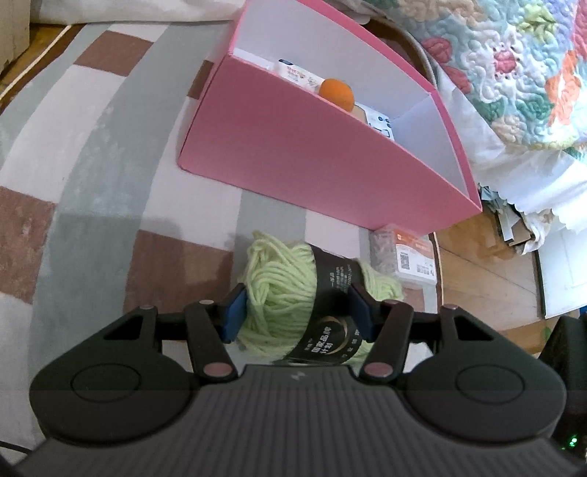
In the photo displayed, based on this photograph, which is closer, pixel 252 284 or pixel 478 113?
pixel 252 284

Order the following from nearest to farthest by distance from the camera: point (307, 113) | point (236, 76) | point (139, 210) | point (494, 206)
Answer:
point (236, 76) → point (307, 113) → point (139, 210) → point (494, 206)

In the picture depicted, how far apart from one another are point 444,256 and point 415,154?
174 mm

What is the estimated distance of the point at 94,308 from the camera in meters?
0.128

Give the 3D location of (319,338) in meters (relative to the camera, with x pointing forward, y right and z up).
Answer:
(0.136, 0.013, -0.058)

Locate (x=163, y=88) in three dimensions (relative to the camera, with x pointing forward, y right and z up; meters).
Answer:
(0.205, -0.119, 0.127)

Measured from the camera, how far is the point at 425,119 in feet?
1.095

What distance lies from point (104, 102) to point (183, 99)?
75 mm

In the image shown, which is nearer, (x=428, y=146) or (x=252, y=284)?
(x=252, y=284)

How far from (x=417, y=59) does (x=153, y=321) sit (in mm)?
429

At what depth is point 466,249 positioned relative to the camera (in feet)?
1.532

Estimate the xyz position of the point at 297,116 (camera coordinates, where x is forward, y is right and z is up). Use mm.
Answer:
(146, 1, 63)

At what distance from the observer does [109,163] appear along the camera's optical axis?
161mm

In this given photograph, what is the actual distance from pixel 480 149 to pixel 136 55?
511mm

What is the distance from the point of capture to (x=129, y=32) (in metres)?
0.197

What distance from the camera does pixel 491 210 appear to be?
0.700 m

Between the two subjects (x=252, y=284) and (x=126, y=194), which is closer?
(x=252, y=284)

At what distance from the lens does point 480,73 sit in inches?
10.89

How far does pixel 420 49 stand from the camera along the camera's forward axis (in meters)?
0.297

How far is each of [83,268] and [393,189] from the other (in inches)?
9.25

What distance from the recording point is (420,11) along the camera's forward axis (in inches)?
9.48

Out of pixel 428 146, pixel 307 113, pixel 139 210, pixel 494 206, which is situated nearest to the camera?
pixel 307 113

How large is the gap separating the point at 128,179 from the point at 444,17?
1.296 ft
